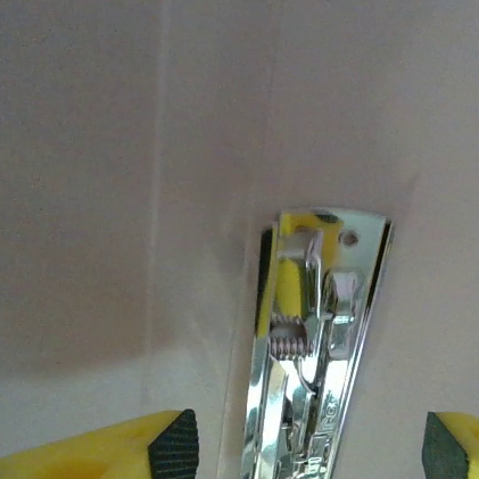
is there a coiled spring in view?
yes, there's a coiled spring in view.

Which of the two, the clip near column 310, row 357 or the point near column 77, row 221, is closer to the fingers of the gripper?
The clip

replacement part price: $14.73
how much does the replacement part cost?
the replacement part costs $14.73.

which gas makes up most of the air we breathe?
nitrogen

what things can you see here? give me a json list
["shiny metal clip mechanism with a spring", "pale flat surface", "two yellow gripper fingers with black tips"]

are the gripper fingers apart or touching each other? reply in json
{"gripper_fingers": "apart"}

